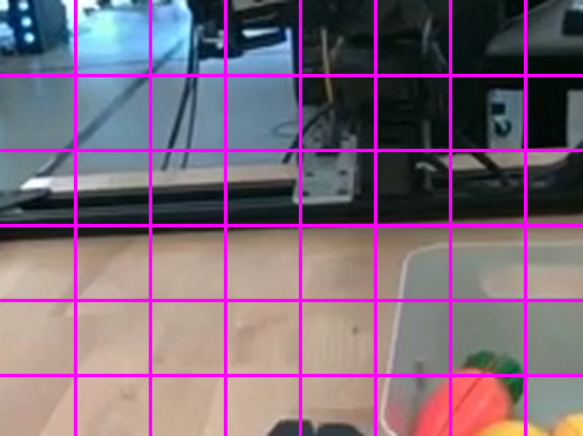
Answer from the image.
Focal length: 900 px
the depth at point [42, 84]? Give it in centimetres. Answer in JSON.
{"estimate_cm": 509.7}
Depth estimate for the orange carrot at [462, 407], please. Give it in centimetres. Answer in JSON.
{"estimate_cm": 41.8}
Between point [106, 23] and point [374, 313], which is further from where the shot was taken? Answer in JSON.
{"estimate": "point [106, 23]"}
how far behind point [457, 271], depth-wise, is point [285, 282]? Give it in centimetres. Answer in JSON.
{"estimate_cm": 16.5}
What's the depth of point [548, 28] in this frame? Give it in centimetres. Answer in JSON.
{"estimate_cm": 106.8}
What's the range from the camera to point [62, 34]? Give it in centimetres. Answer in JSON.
{"estimate_cm": 526.5}
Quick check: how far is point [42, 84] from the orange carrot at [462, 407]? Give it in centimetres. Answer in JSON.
{"estimate_cm": 498.2}
